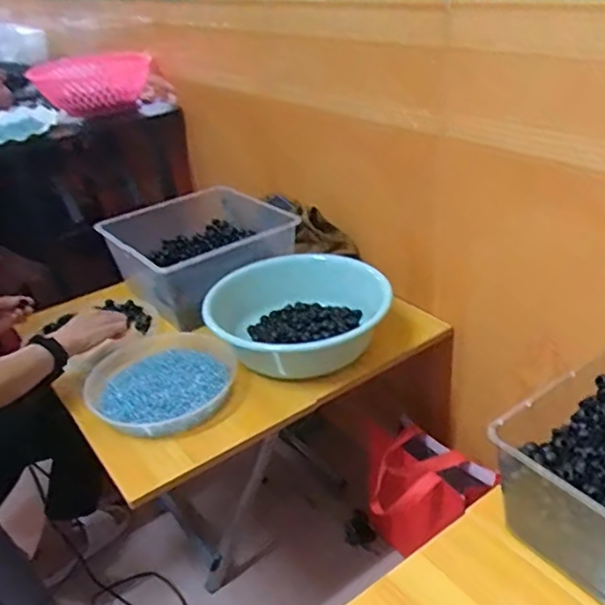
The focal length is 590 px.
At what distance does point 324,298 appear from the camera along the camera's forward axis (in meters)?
1.06

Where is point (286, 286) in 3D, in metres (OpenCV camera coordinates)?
(-0.027, -0.026, 1.045)

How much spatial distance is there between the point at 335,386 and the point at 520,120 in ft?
1.50

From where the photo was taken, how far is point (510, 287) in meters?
0.93

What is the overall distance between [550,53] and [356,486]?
811mm

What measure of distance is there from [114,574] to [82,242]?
3.125 ft

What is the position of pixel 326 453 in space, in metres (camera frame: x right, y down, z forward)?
(0.045, 0.289, 1.115)

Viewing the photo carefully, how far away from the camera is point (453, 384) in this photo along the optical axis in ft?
3.49

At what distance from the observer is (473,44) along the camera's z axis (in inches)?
30.99

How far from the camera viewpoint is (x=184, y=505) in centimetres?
131.3

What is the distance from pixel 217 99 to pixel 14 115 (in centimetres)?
48.5

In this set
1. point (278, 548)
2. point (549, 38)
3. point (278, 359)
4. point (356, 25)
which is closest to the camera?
point (549, 38)

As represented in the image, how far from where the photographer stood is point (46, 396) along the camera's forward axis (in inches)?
41.86

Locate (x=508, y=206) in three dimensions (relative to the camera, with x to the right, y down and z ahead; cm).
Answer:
(30.4, -14.1, 88.1)

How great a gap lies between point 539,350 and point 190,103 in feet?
3.52

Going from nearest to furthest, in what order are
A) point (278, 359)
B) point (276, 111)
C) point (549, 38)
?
point (549, 38) → point (278, 359) → point (276, 111)

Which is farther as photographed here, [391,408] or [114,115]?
[114,115]

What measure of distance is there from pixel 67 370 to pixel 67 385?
3.1 cm

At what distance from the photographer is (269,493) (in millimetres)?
1113

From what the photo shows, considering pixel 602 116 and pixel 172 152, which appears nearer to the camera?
pixel 602 116

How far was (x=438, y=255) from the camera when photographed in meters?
1.01

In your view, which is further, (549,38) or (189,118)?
(189,118)

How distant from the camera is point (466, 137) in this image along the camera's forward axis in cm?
87.0
